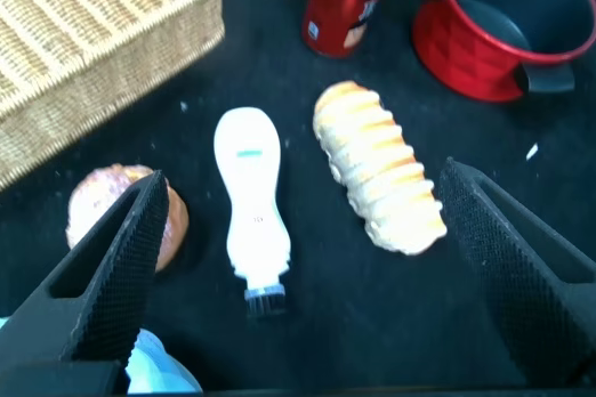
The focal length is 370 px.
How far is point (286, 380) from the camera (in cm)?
24.1
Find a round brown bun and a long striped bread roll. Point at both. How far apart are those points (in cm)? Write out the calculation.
Round brown bun: at (96, 193), depth: about 22.0 cm
Long striped bread roll: at (376, 168), depth: about 27.1 cm
Gap across the image: about 18.2 cm
Depth gap = 27.1 - 22.0 = 5.1 cm
Total distance = sqrt(gap across the image^2 + depth gap^2) = sqrt(18.2^2 + 5.1^2) = 18.9 cm
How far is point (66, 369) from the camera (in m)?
0.061
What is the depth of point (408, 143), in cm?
32.5
